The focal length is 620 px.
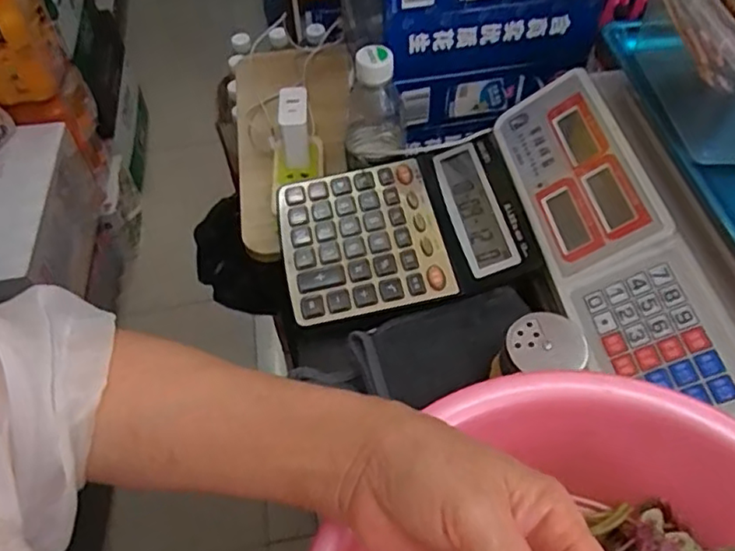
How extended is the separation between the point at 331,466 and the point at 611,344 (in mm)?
242

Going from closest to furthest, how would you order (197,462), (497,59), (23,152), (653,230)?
(197,462), (653,230), (497,59), (23,152)

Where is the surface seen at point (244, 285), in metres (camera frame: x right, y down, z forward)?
(-0.175, 0.014, 0.889)

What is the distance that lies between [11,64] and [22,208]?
273 mm

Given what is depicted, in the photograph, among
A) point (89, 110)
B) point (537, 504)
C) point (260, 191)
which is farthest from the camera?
point (89, 110)

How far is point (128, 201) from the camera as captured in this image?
1.675 metres

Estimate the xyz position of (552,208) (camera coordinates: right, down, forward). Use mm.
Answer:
(148, -54, 498)

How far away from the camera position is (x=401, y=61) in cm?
57.1

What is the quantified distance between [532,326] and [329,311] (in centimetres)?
16.7

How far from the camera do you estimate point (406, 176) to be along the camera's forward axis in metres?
0.562

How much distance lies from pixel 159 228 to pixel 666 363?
160.2cm

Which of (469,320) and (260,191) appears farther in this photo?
(260,191)

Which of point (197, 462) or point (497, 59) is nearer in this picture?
point (197, 462)

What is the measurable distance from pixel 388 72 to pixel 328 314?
0.218m

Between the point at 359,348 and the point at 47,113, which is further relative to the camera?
the point at 47,113

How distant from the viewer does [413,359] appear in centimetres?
46.6

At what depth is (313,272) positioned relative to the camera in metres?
0.513

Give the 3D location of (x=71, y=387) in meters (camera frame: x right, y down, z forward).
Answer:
(-0.138, 0.052, 0.290)

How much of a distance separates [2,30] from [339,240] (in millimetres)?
957

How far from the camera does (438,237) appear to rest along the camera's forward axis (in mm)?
516

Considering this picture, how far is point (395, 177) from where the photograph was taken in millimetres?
563

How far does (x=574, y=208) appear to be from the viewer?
48.4 centimetres

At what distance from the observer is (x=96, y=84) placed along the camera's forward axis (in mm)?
1584
